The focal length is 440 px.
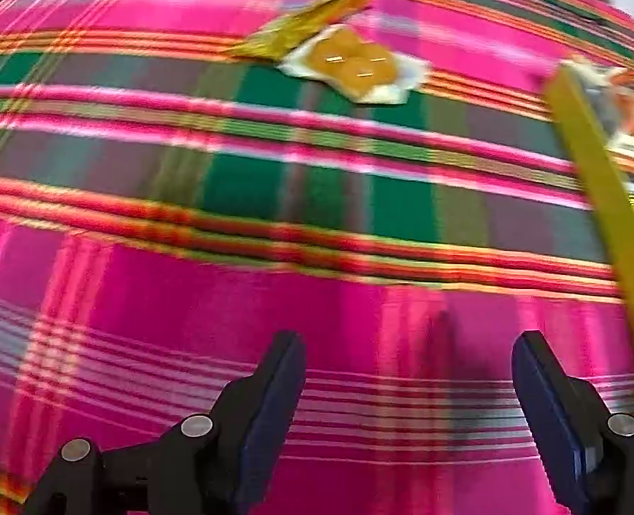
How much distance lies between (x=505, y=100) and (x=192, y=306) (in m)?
0.231

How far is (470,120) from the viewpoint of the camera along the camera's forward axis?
239mm

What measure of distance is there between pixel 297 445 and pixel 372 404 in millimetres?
31

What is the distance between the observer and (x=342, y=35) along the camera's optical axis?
242 millimetres

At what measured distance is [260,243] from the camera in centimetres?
18.2

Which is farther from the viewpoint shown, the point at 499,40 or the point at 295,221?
the point at 499,40

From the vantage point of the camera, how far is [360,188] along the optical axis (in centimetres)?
20.2

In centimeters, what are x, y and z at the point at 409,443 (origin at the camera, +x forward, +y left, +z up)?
(14.3, -3.1, -6.7)

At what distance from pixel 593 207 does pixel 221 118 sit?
0.211m

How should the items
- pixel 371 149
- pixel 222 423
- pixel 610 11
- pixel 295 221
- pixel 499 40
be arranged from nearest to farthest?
pixel 222 423
pixel 295 221
pixel 371 149
pixel 499 40
pixel 610 11

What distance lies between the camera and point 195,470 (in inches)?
2.81

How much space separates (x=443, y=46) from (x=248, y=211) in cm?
20.3

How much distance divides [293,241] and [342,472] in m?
0.094

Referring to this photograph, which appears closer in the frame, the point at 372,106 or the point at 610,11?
the point at 372,106

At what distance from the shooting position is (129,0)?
28.6 cm

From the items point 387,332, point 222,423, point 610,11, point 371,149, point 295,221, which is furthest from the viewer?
point 610,11

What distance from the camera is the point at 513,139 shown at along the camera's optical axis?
9.26 inches

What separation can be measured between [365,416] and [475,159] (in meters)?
0.150

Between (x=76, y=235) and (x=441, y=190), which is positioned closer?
(x=76, y=235)

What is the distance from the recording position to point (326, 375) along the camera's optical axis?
0.509 feet

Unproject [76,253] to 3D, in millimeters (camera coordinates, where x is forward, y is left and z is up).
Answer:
(170, 107, 0)

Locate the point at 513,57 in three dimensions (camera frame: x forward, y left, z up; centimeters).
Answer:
(29.3, -15.1, 15.9)

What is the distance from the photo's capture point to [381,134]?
8.82 inches
